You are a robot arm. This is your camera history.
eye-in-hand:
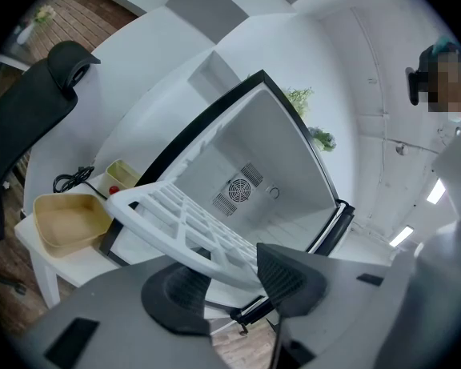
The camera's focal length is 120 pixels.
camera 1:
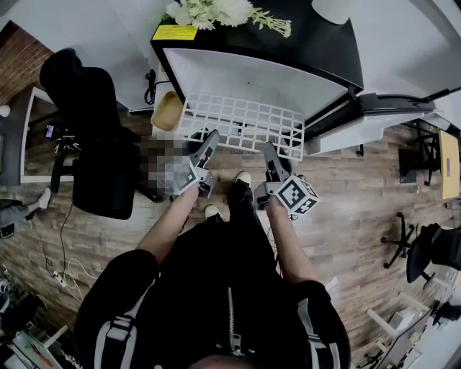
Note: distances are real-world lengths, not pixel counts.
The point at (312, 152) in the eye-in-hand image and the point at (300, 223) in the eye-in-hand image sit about 219 mm from each other.
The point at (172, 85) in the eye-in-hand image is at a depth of 463 mm.
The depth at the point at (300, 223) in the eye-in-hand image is 331 mm.
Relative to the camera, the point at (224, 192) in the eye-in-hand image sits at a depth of 394 mm.
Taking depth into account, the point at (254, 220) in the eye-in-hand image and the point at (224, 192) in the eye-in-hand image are 162 mm apart.
